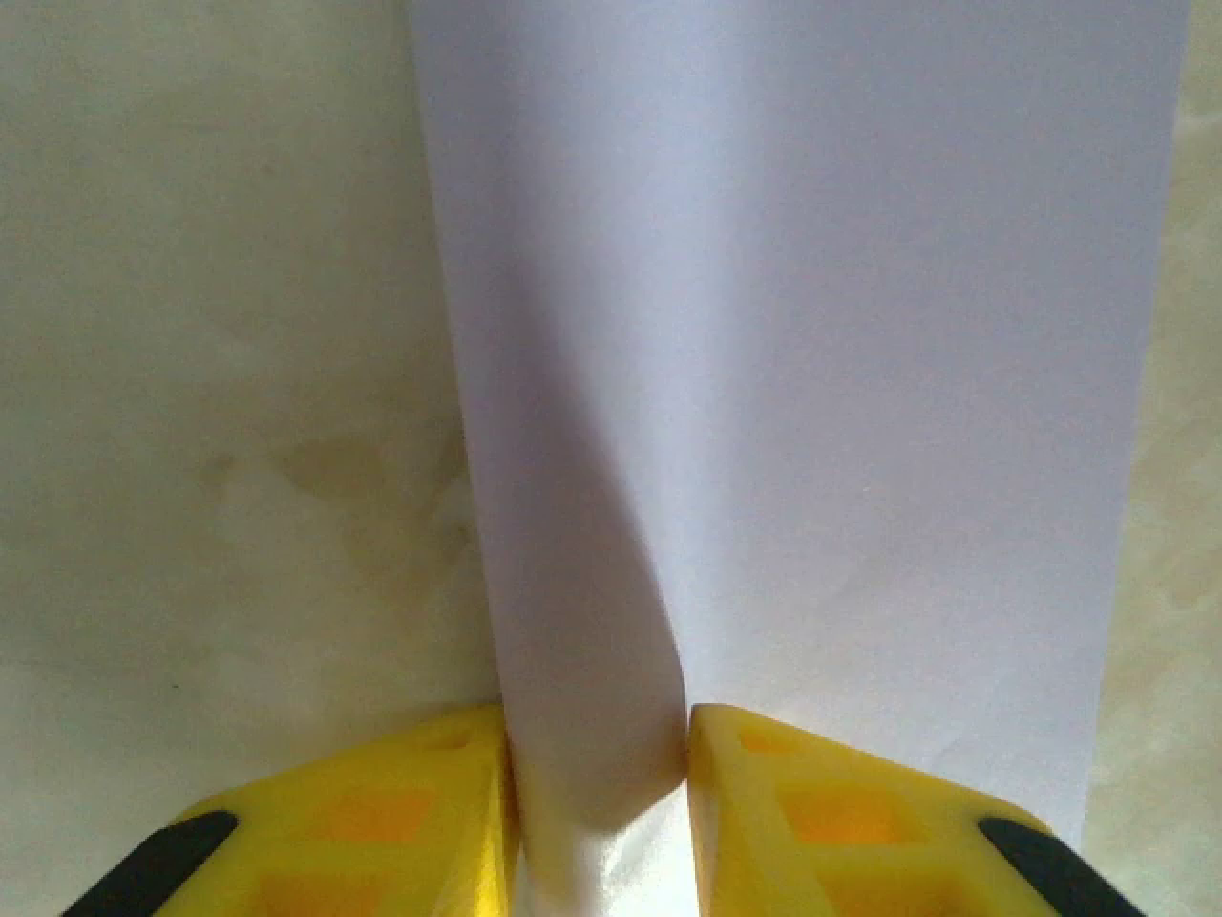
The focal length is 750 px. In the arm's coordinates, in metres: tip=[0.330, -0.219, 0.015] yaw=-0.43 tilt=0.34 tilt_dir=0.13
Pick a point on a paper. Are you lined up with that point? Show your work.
Paper: at (799, 268)
Where the gripper would land: (604, 739)
Gap right in the picture ≈ 0.022 m
Gap up in the picture ≈ 0.057 m
Picture right, in the arm's axes = (cos(yaw), sin(yaw)) = (cos(-0.43), sin(-0.43)) = (0.909, -0.417)
Picture up, in the arm's axes = (-sin(yaw), cos(yaw)) = (0.417, 0.909)
Move = gap right × picture right + gap up × picture up = 0.022 × (0.909, -0.417) + 0.057 × (0.417, 0.909) = (0.044, 0.043) m
Goal = tip + move = (0.330, -0.219) + (0.044, 0.043) = (0.374, -0.176) m
Distance to move = √(0.044² + 0.043²) = 0.062 m
Lined up (within 0.02 m)? 0.062 ≥ 0.02, so no
